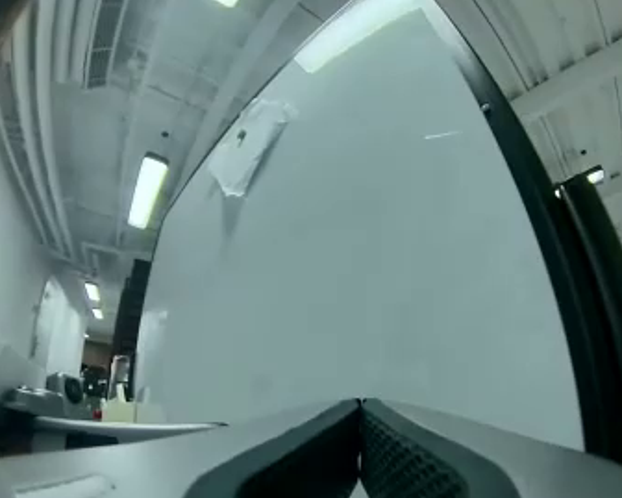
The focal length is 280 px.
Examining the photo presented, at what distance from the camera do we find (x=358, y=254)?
0.741ft

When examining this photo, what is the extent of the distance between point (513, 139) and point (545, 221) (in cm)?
6.4

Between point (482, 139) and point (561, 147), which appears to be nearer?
point (482, 139)

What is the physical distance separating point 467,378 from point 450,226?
0.097m

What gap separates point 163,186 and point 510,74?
300.1 cm

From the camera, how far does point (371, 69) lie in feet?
1.002

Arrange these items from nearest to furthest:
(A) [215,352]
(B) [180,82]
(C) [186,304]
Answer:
(A) [215,352], (C) [186,304], (B) [180,82]

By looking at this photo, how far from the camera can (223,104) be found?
65.03 inches

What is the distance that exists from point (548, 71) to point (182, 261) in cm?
236.2

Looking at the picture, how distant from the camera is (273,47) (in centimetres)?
148.3

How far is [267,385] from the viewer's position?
268mm

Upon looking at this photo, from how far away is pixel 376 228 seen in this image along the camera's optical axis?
220 mm

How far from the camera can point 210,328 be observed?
0.419 m

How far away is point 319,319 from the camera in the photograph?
239 mm

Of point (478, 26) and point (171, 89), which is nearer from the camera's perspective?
point (478, 26)

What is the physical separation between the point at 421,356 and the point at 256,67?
1.929 m

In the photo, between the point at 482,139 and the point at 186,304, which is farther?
the point at 186,304

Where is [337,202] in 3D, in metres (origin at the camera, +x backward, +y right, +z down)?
(-0.269, 0.025, -0.045)

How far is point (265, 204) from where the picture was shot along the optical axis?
392 mm

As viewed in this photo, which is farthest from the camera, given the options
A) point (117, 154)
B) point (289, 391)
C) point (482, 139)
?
point (117, 154)

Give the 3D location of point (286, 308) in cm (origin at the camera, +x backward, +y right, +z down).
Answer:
(-28.1, -2.6, 6.0)

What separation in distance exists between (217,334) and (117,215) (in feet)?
11.386

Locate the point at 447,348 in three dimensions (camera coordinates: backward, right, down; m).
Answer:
(-0.145, 0.079, 0.059)
